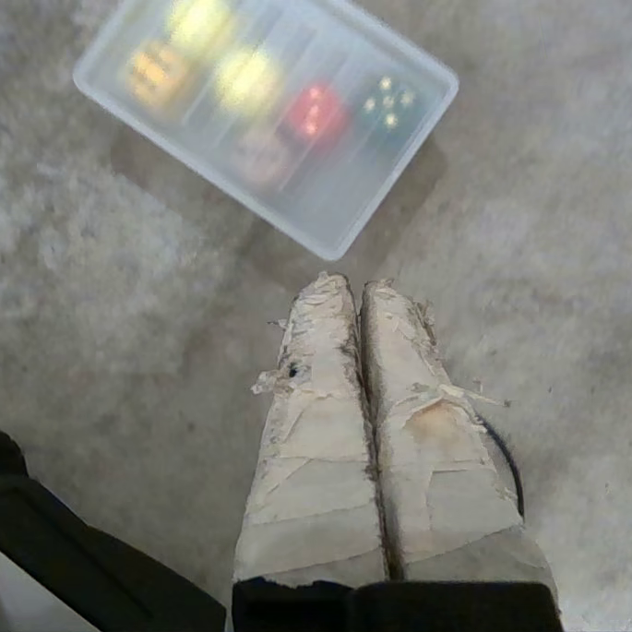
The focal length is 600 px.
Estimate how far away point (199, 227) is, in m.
0.557
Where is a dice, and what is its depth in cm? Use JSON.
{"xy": [316, 113], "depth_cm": 49.6}
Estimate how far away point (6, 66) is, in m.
0.563
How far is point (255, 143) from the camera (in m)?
0.496
